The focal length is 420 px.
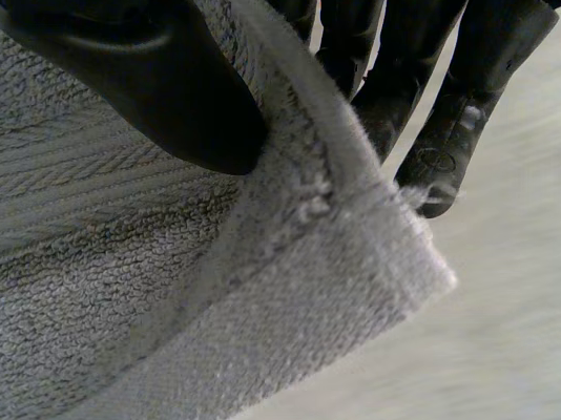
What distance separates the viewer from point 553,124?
42.9cm

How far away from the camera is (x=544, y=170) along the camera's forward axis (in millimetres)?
443

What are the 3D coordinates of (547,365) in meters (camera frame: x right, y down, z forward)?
(0.327, 0.191, 0.487)

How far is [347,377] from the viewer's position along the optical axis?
0.566 m

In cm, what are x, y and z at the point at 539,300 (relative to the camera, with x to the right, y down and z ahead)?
(30.8, 10.8, 47.5)

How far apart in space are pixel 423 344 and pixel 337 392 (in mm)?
138

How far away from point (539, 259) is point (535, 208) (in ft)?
0.203

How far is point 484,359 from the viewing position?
0.511 m

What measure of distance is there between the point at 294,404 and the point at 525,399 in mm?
301

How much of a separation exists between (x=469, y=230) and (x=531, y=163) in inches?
3.91

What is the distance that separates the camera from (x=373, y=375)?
0.558 m

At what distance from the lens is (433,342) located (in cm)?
53.1

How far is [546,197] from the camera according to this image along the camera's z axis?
0.448 m

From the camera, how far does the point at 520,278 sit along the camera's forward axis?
18.77 inches

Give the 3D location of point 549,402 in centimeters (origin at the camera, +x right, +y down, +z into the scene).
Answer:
(33.5, 24.0, 49.3)

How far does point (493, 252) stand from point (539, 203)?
75 mm

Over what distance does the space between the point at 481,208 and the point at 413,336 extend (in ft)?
0.628

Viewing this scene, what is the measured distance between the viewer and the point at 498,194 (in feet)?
1.518
